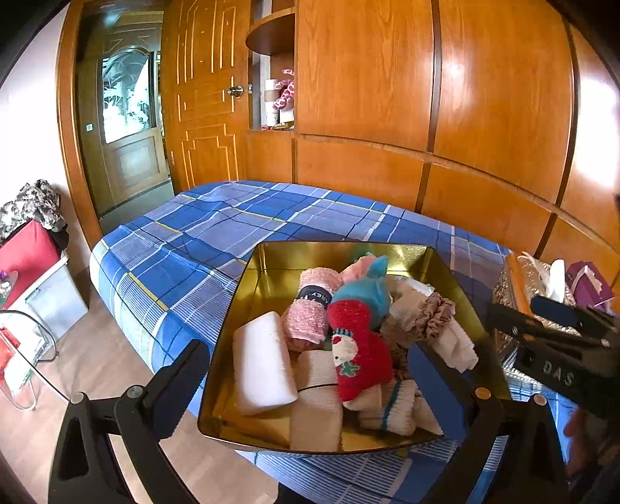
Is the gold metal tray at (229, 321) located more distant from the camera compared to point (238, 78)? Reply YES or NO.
NO.

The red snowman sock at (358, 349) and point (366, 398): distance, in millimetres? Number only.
42

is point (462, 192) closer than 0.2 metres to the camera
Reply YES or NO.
NO.

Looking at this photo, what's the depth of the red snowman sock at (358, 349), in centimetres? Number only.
18.3

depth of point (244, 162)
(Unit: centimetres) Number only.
123.3

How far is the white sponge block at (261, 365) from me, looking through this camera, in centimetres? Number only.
19.8

